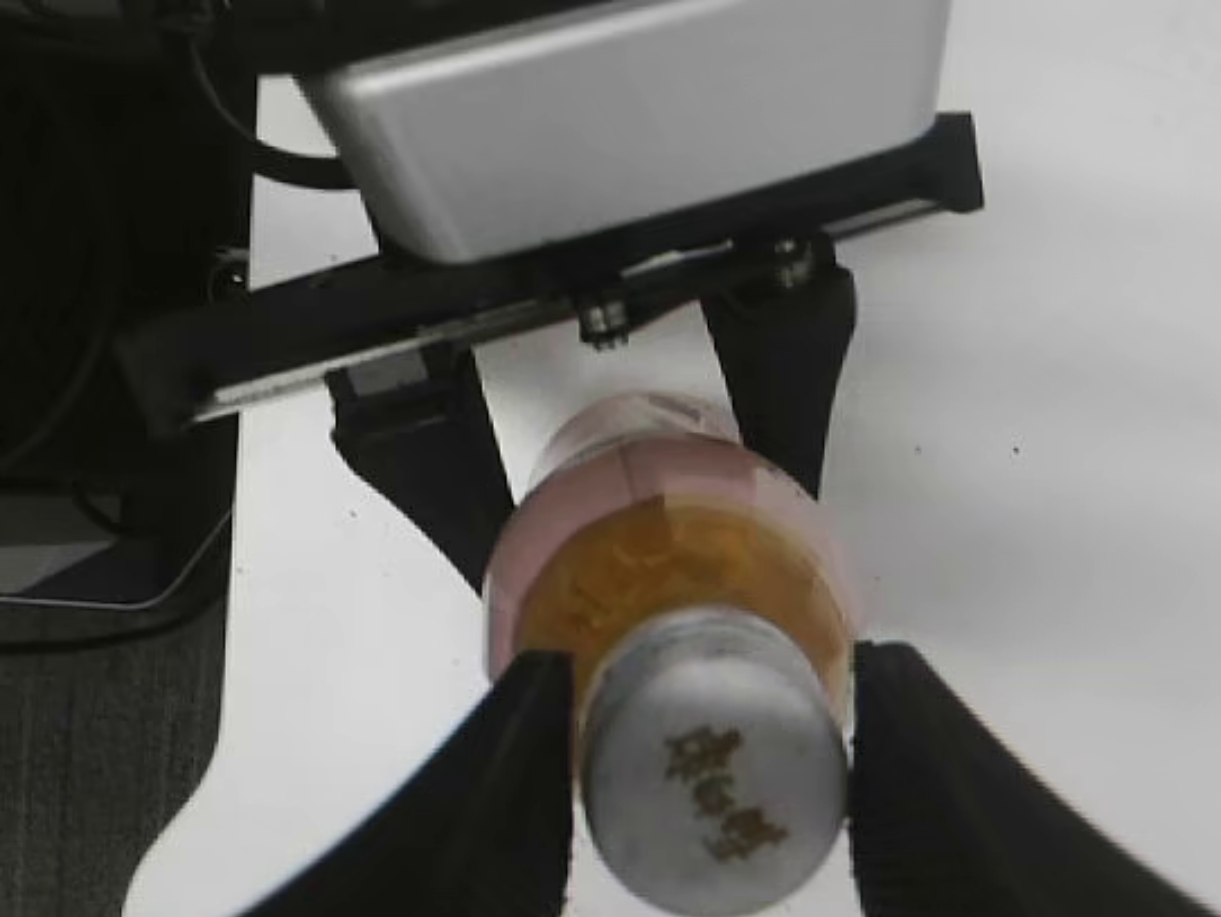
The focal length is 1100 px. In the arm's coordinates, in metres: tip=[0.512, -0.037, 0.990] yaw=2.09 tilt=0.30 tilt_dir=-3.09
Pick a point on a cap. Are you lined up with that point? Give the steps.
Cap: pixel (715, 764)
Spot straight below the gripper: (716, 731)
Gap right in the picture ~ -0.001 m
Gap up in the picture ~ -0.002 m
Picture right, in the arm's axes = (cos(yaw), sin(yaw)) = (cos(2.09), sin(2.09)) = (-0.496, 0.868)
Picture up, in the arm's axes = (-sin(yaw), cos(yaw)) = (-0.868, -0.496)
Move = gap right * picture right + gap up * picture up = -0.001 * (-0.496, 0.868) + (-0.002) * (-0.868, -0.496) = (0.002, 0.000) m
New position = tip + move = (0.512, -0.037) + (0.002, 0.000) = (0.514, -0.037) m
Distance to move = sqrt(0.002**2 + 0.000**2) = 0.002 m
Lined up (within 0.02 m)? 0.002 < 0.02, so yes
